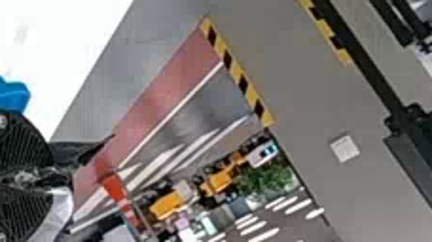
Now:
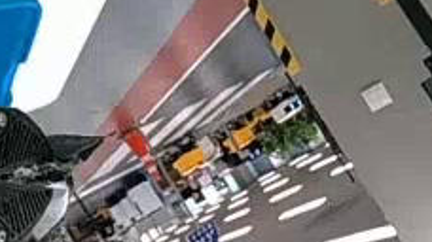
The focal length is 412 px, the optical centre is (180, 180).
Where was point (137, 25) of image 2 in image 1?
[116, 77]
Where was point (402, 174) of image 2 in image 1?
[371, 222]
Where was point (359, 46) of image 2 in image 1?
[326, 101]
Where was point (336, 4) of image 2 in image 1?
[304, 63]
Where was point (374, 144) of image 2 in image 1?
[344, 193]
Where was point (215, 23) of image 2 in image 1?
[191, 75]
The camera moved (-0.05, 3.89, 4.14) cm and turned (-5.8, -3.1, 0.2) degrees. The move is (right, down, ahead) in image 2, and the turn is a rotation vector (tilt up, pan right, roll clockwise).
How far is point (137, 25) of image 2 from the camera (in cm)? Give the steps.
In image 1: (116, 77)
Lens distortion: small
Corrected for the turn = (116, 77) rotated by (5.8, 3.1, -0.2) degrees = (137, 32)
Parallax in y = 32 - 25 = 7 px, too small to triangulate
Depth ~ 276.1 cm
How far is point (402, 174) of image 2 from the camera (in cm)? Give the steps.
In image 1: (371, 222)
Lens distortion: small
Corrected for the turn = (371, 222) rotated by (5.8, 3.1, -0.2) degrees = (398, 180)
Parallax in y = 180 - 174 = 6 px, too small to triangulate
Depth ~ 226.8 cm
